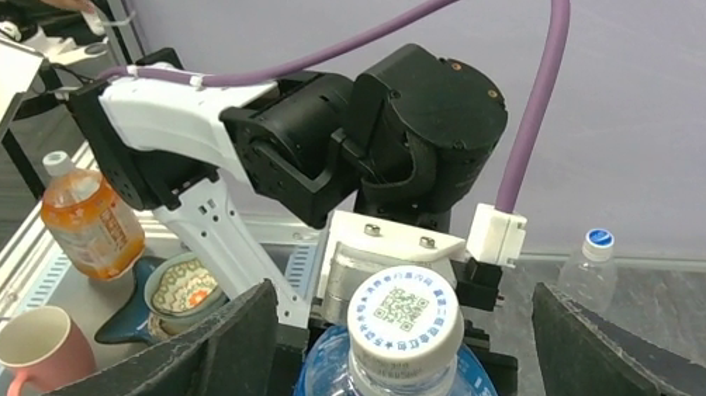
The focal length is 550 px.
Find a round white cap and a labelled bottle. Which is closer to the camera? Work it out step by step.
Round white cap: pixel (56, 162), depth ≈ 70.0 cm
Labelled bottle: pixel (588, 277), depth ≈ 61.6 cm
Compare the depths: 61.6 < 70.0
Closer to the camera: labelled bottle
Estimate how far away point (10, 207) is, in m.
2.10
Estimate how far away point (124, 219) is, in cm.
79.2
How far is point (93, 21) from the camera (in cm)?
67.6
